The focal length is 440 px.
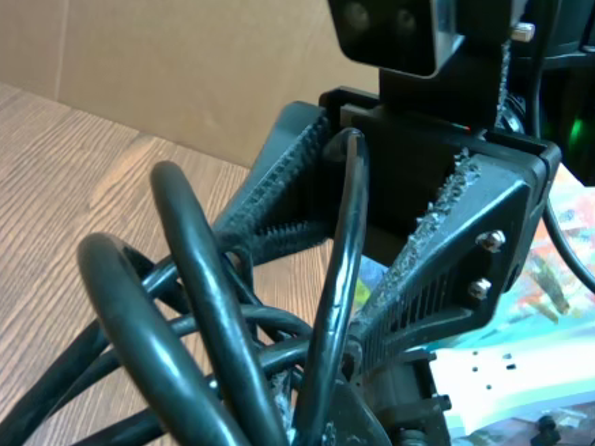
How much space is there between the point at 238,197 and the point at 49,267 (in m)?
0.47

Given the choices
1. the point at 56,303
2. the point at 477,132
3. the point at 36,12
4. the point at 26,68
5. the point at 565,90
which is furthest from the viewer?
the point at 26,68

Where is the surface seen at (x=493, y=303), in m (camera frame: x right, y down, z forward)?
(0.070, 0.029, 0.156)

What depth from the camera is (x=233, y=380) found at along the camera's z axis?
0.224 ft

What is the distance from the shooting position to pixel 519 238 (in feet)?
0.47

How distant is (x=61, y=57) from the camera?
767 millimetres

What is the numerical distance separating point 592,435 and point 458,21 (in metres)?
1.73

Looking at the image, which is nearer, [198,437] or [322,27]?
[198,437]

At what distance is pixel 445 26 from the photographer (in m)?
0.13

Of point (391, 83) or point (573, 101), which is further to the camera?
point (573, 101)

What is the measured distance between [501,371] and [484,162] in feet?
0.98

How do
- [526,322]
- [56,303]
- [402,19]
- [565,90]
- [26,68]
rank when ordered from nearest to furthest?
[402,19], [565,90], [56,303], [26,68], [526,322]

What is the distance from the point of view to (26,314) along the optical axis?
0.48m

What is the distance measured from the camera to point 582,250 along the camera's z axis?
3.338 feet

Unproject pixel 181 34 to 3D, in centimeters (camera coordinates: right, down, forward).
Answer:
(-19.4, -31.6, 74.0)

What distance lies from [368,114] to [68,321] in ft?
1.48

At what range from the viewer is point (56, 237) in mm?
578

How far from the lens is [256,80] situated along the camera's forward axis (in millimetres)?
784

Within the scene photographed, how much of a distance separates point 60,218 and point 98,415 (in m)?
0.29

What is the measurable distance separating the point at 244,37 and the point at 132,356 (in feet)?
2.49

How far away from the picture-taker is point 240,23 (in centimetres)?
72.8

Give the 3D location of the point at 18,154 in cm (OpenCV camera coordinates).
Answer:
(-41.8, -10.3, 66.8)

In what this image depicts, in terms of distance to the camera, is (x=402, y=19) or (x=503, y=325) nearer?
(x=402, y=19)
